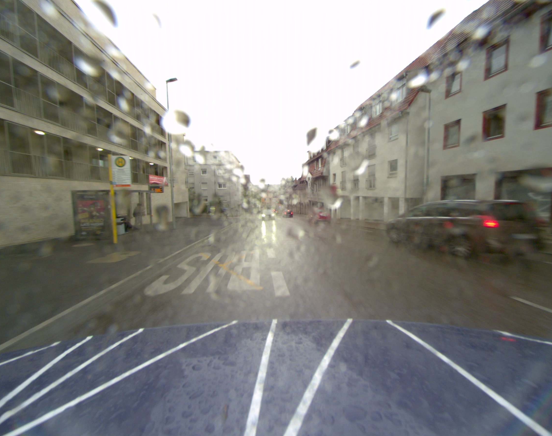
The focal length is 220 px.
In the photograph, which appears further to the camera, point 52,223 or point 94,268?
point 52,223

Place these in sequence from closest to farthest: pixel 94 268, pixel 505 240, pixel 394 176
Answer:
pixel 505 240
pixel 94 268
pixel 394 176

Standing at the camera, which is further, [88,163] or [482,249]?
[88,163]

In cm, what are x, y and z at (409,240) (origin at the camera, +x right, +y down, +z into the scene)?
(475, 79, 795)

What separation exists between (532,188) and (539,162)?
1079 millimetres

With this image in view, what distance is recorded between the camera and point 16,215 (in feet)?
32.0

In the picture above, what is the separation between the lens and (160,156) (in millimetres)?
24726

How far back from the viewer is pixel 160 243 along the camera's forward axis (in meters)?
10.1

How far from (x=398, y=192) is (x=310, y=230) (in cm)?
727

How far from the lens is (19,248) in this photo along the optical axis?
9.34 meters

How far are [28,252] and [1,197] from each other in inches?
118

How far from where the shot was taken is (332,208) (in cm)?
3018

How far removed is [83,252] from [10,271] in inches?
95.3

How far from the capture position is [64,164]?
40.2 ft

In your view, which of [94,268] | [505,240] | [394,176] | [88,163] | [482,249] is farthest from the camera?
[394,176]

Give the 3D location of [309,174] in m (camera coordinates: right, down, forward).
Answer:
(6.06, -7.84, 39.30)

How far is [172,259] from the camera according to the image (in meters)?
6.99

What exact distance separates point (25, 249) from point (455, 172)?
20.3 m

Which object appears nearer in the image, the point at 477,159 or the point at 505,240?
the point at 505,240

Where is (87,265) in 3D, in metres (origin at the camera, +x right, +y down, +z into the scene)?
(-5.37, 1.33, 6.39)

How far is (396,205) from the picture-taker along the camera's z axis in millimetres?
19033

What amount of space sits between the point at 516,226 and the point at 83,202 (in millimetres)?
15383

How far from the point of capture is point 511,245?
4.89 m
